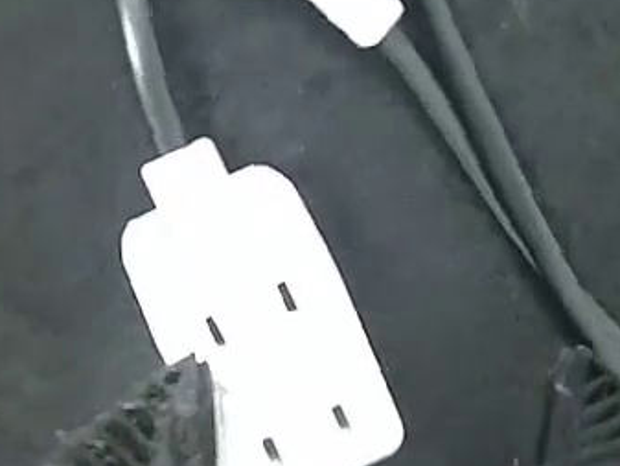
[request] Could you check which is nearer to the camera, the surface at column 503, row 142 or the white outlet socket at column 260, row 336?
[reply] white outlet socket at column 260, row 336
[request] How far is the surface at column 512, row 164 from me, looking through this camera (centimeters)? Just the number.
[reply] 14.8
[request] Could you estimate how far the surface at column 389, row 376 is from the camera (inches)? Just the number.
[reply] 6.0
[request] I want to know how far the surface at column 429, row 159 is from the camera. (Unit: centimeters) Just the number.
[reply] 14.6
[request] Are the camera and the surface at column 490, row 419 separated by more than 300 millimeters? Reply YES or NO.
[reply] NO.
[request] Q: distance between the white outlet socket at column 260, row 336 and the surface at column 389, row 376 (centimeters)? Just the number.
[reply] 4.1
